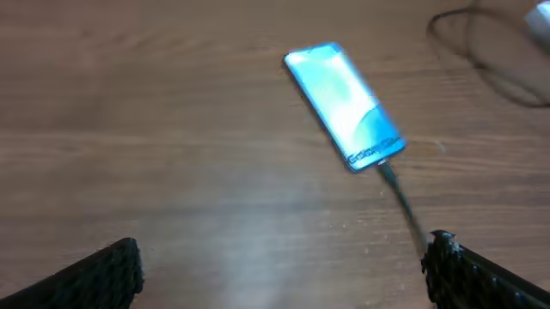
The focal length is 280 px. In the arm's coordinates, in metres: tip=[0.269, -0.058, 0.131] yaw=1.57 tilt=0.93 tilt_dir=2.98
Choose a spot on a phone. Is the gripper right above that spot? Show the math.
Phone: at (346, 107)
Going straight down, the gripper lands at: (235, 275)
Error right in the picture ≈ 0.108 m
Error up in the picture ≈ 0.171 m
Picture right, in the arm's axes = (cos(yaw), sin(yaw)) = (cos(1.57), sin(1.57)) = (0.001, 1.000)
Picture up, in the arm's axes = (-sin(yaw), cos(yaw)) = (-1.000, 0.001)
Move = error right × picture right + error up × picture up = 0.108 × (0.001, 1.000) + 0.171 × (-1.000, 0.001) = (-0.171, 0.108) m
New position = tip + move = (0.269, -0.058) + (-0.171, 0.108) = (0.098, 0.050) m
Distance to move = √((-0.171)² + 0.108²) = 0.202 m
Lined up (within 0.02 m)? 0.202 ≥ 0.02, so no
